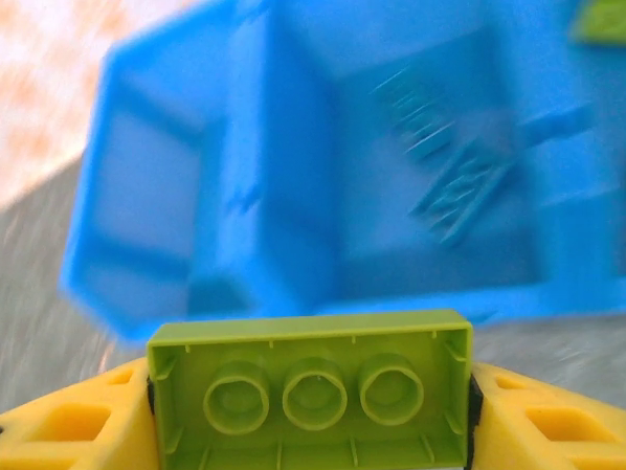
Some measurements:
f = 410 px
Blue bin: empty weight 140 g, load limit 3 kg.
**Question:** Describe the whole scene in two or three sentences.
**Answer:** Yellow gripper fingers hold a green toy brick with its hollow underside facing the camera. Behind it is a blurry blue plastic bin with raised molded markings on its inside surface. The bin sits on a greyish surface, with a pale pinkish, mottled area at the upper left.

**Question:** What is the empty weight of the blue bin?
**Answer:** 140 g

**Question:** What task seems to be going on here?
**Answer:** Moving a toy brick with a gripper

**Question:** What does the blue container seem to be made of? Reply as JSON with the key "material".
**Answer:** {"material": "plastic"}

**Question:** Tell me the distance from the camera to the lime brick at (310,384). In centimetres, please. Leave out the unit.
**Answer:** 8.0

